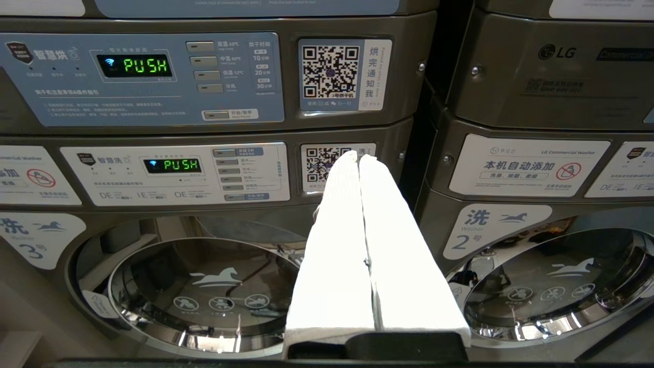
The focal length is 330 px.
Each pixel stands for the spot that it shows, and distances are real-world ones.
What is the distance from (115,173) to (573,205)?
0.680 metres

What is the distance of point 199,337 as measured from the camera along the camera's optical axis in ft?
2.524

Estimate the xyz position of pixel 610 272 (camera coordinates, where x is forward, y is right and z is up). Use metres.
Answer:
(0.715, 0.614, -0.187)

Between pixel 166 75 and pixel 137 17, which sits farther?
pixel 166 75

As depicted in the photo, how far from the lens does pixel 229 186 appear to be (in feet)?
1.530

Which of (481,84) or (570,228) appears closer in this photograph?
(481,84)

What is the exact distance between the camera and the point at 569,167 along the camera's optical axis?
0.476 meters

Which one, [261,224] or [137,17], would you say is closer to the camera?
[137,17]

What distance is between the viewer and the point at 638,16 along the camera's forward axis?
0.338 m

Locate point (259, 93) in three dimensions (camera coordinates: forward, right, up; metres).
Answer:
(0.376, -0.076, 0.105)

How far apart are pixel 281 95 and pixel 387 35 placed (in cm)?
13.2

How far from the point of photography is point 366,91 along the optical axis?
1.290 feet

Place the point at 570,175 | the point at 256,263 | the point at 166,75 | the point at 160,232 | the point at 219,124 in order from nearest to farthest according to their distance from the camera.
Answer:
the point at 166,75
the point at 219,124
the point at 570,175
the point at 160,232
the point at 256,263

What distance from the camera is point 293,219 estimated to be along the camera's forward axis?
53.1 cm

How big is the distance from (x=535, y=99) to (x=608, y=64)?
0.252 ft

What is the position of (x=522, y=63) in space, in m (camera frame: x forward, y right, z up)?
(0.373, 0.220, 0.139)

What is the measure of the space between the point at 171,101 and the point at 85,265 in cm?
44.8

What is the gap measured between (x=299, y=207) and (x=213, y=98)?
0.211 meters

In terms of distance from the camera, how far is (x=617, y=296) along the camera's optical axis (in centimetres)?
78.3

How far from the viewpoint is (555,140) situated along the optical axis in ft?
1.453

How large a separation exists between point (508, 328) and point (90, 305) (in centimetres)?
95.9

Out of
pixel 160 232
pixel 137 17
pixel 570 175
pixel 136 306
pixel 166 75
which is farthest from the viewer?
pixel 136 306

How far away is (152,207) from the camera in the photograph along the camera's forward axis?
1.594 feet
